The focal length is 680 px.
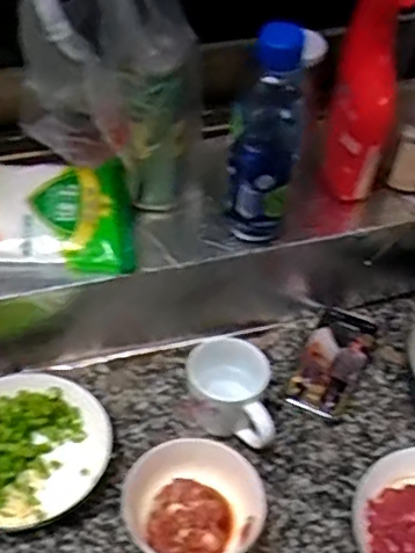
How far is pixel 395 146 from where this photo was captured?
74.3 cm

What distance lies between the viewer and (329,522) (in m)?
0.64

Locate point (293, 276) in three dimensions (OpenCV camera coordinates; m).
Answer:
(0.105, 0.002, 0.843)

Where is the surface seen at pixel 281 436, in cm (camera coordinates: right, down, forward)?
(7.8, 16.9, 70.8)

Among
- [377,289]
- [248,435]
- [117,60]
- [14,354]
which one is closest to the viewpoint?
[117,60]

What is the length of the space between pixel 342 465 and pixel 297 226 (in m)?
0.26

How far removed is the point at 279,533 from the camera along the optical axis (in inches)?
24.96

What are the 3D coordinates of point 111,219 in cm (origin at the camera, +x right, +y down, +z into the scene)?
(-9.9, -5.7, 71.5)

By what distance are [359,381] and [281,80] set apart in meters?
0.33

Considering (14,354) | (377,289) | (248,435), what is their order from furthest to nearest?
(377,289)
(14,354)
(248,435)

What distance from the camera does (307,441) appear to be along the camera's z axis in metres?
0.71

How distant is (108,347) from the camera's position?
2.576 ft

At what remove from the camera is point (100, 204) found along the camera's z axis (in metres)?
0.72

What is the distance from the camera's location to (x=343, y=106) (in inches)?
27.83

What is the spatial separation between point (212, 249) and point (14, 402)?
261 millimetres

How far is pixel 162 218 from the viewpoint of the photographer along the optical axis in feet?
2.46

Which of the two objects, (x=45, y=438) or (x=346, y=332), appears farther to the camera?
(x=346, y=332)

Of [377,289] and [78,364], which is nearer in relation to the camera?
[78,364]

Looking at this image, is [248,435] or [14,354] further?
[14,354]

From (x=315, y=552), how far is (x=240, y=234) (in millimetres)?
330

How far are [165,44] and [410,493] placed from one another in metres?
0.48

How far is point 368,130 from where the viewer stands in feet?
2.37

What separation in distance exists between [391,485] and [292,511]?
0.10 m
